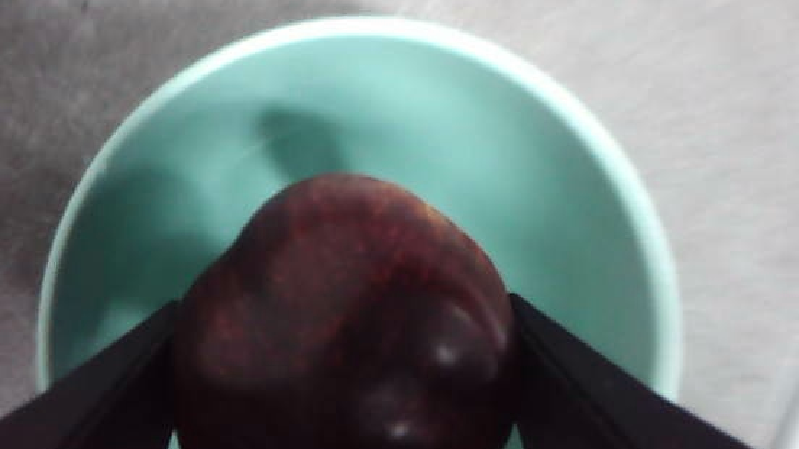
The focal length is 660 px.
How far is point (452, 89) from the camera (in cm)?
14.5
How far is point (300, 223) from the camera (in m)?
0.100
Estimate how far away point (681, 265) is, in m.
0.191
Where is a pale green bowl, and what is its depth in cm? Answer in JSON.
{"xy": [420, 106], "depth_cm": 15.4}
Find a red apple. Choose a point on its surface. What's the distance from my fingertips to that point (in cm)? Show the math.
Where the fingertips would meet: at (352, 316), depth ≈ 12.3 cm
Red apple: at (343, 349), depth ≈ 8.8 cm
Ahead = object depth − fingertip depth = 8.8 − 12.3 = -3.5 cm
Right of the fingertips ≈ -0.1 cm
Down from the fingertips ≈ -0.4 cm
Total distance = √(ahead² + right² + down²) = √((-3.5)² + (-0.1)² + (-0.4)²) = 3.5 cm
